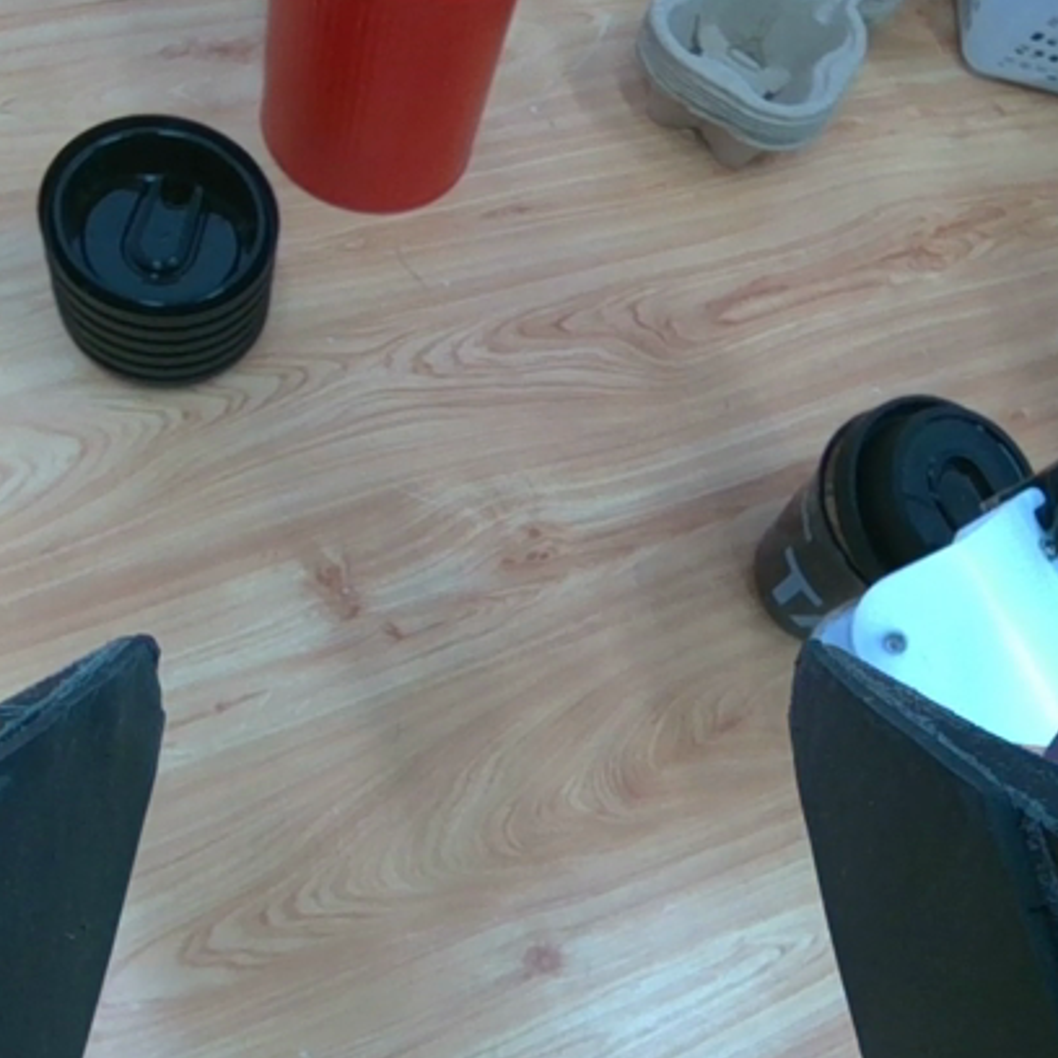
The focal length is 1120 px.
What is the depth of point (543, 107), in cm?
58.9
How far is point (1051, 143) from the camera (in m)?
0.663
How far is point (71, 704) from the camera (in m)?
0.117
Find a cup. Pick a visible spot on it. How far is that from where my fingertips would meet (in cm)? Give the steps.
Where the fingertips would meet: at (473, 673), depth ~ 14.9 cm
Cup: at (382, 11), depth ~ 42.9 cm
Forward = object depth - fingertip depth = 42.9 - 14.9 = 28.0 cm
Right of the fingertips ~ -3.7 cm
Down from the fingertips ~ -22.0 cm
Straight-line distance = sqrt(forward**2 + right**2 + down**2) = sqrt(28.0**2 + (-3.7)**2 + (-22.0)**2) = 35.8 cm
